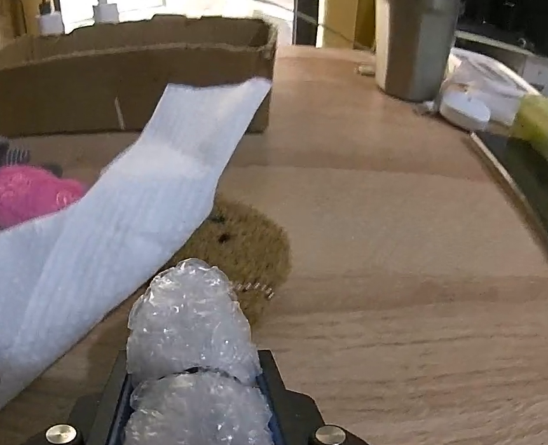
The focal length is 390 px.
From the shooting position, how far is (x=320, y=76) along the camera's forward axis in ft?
1.355

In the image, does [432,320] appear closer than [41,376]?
No

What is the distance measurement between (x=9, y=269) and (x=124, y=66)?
0.173 meters

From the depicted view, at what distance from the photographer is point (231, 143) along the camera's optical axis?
0.164m

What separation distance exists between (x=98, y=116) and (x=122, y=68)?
48mm

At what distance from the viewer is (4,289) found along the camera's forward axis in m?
0.118

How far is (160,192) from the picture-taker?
147 mm

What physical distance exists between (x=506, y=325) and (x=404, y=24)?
0.942ft

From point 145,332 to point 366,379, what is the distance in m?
0.090

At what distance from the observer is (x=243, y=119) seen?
173 millimetres

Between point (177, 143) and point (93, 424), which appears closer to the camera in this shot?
point (93, 424)

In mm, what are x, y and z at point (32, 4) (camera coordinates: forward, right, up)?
(497, -380, 387)

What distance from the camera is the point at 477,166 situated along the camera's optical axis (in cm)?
28.4

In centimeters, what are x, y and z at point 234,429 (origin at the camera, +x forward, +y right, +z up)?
(7.3, -0.7, -4.2)

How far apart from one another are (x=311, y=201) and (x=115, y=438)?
0.578 ft

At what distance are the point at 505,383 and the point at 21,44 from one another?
474 mm

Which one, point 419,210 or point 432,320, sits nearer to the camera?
point 432,320

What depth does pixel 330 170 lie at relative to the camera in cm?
25.5

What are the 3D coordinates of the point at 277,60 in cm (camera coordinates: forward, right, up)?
(45.0, 1.1, 19.6)

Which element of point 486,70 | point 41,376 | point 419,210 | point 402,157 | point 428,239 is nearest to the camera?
point 41,376

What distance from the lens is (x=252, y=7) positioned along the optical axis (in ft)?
6.960

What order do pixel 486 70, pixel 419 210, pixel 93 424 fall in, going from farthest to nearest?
pixel 486 70
pixel 419 210
pixel 93 424

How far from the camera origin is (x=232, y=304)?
10.1 centimetres
